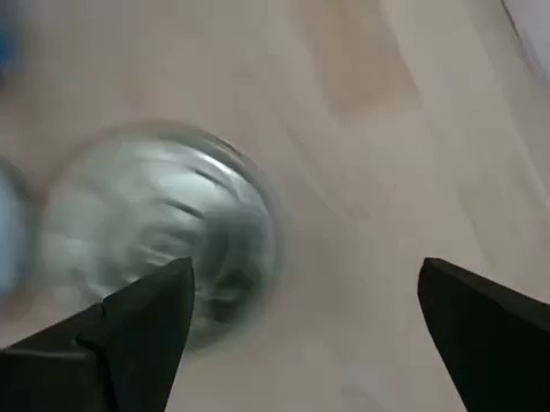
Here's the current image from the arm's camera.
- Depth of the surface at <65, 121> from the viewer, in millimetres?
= 174
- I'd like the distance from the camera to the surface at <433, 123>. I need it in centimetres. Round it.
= 19
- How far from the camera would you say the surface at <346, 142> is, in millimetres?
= 188
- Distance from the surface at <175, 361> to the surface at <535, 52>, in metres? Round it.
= 0.24
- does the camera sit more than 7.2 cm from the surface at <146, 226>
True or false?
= true
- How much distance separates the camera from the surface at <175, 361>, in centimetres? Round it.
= 9
